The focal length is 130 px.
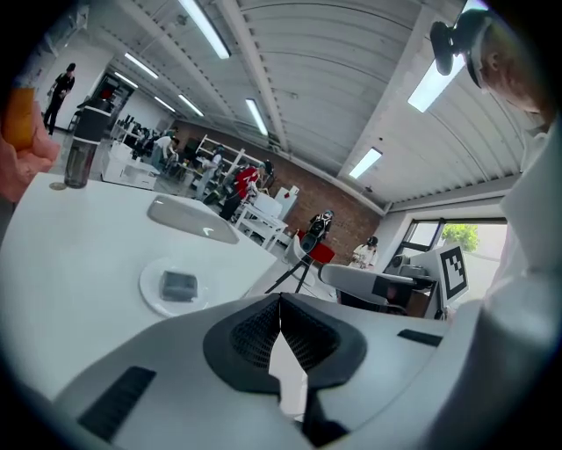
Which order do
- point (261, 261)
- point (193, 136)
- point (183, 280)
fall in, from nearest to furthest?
point (183, 280)
point (261, 261)
point (193, 136)

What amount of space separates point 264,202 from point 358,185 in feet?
10.594

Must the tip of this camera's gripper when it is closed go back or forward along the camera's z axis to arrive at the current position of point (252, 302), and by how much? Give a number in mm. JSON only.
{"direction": "back", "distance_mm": 23}

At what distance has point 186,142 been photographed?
457.5 cm

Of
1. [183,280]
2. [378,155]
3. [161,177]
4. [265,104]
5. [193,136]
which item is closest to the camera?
[183,280]

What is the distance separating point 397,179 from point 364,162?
1072 mm

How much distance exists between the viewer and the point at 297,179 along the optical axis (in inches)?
161.63

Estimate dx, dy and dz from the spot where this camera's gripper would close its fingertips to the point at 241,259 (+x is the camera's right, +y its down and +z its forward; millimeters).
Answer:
(-147, 70, 349)

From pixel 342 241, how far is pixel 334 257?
583 millimetres

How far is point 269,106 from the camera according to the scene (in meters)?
2.252

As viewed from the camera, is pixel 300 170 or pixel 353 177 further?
pixel 300 170

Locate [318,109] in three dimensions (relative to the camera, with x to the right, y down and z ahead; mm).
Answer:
(701, -2121, 1922)

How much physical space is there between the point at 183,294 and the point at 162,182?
402.0 centimetres

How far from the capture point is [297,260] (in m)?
1.479

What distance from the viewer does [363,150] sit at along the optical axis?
223.3cm

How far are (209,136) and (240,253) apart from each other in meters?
6.125

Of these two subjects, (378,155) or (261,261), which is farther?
(378,155)

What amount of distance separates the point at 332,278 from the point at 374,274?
1.83 inches

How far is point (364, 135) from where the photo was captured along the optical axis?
1.645 m

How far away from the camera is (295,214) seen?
4125mm

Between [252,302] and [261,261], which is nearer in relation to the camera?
[252,302]

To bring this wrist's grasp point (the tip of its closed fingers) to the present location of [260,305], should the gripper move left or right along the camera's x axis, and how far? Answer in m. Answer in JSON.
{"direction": "left", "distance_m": 0.022}

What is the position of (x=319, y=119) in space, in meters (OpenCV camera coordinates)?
(0.782, -2.101, 2.181)

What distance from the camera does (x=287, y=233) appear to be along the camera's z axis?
13.613 feet

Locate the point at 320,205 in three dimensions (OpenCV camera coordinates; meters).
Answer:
(1.246, -0.629, 4.000)

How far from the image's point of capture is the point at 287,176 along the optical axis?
4.143 m

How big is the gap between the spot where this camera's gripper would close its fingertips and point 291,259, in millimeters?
1499
